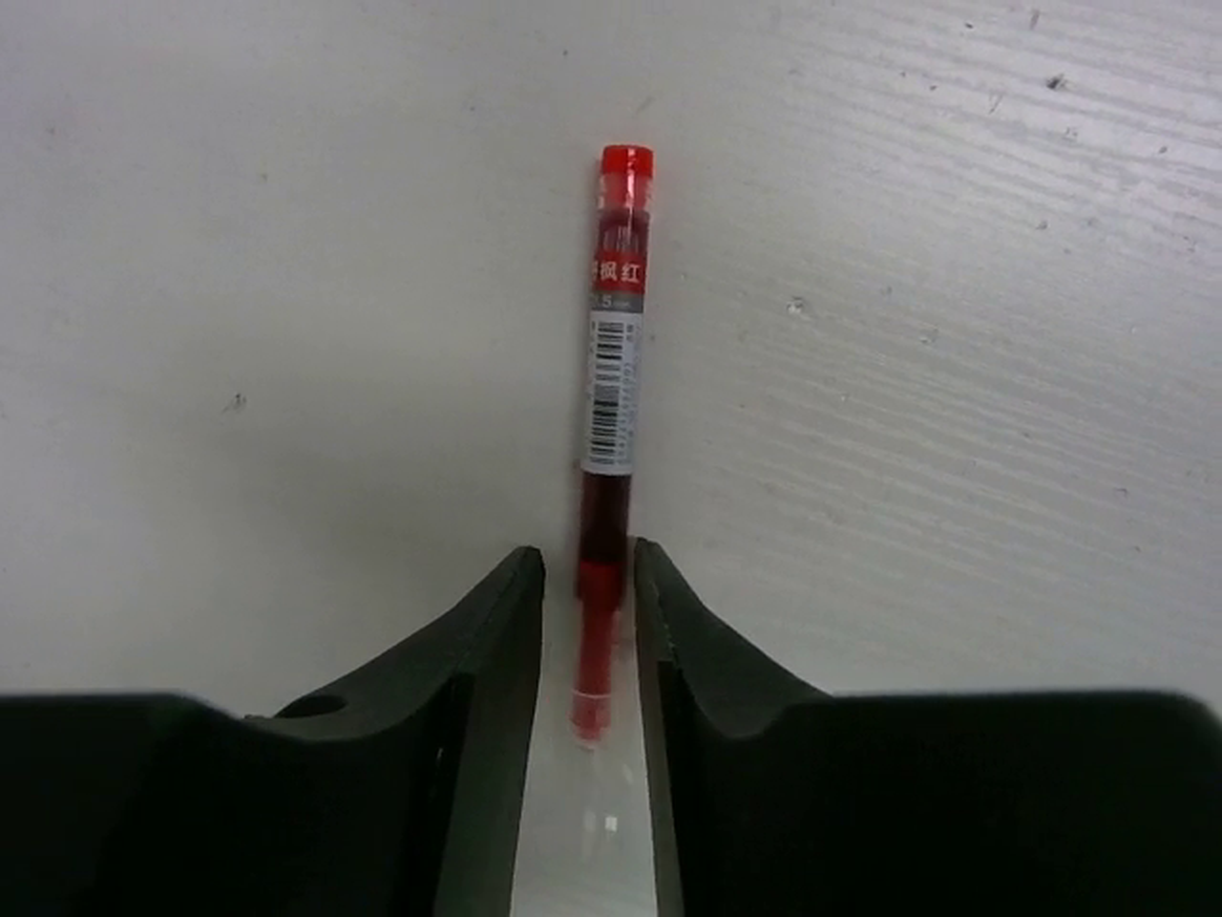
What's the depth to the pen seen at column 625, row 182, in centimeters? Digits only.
13.6
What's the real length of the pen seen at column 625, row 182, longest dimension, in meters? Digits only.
0.117
